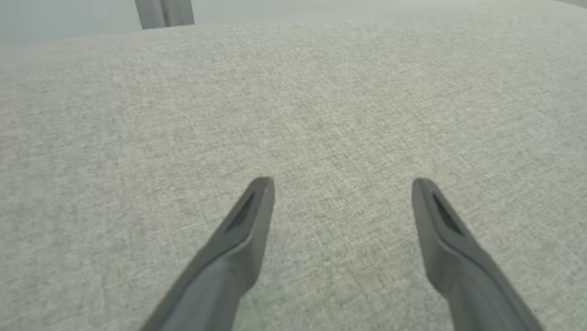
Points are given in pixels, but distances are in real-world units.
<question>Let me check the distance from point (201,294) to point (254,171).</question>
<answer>0.076 m</answer>
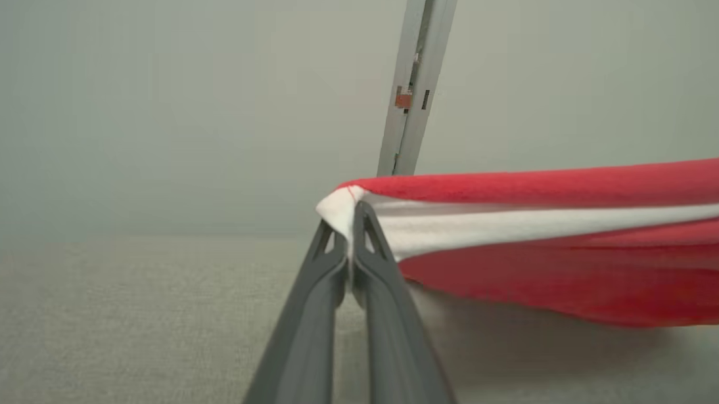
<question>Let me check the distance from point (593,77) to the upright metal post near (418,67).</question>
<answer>0.353 m</answer>
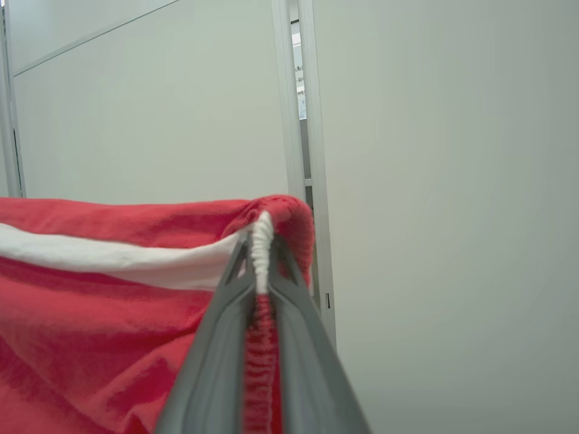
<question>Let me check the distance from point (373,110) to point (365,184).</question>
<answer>0.127 m</answer>
